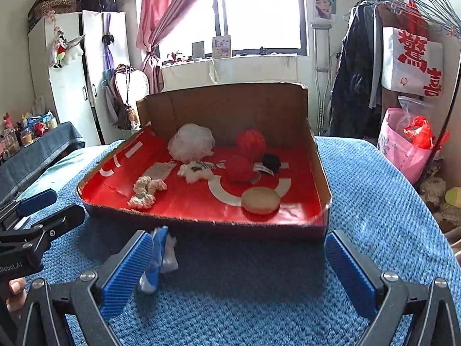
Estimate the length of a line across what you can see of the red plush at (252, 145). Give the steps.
Physical span ≈ 5.1 cm
Opposite edges: (238, 149), (265, 142)
Span in the image = √((265 - 238)² + (149 - 142)²) = 28 px
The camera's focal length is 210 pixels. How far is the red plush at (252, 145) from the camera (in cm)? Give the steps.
Depth = focal length · physical span / span in the image = 210 · 5.1 / 28 = 38.2 cm
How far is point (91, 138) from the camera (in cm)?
150.4
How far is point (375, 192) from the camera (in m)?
0.288
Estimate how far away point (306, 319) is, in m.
0.149
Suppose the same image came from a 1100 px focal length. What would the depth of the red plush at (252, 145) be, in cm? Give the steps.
Depth = focal length · physical span / span in the image = 1100 · 5.1 / 28 = 200.4 cm
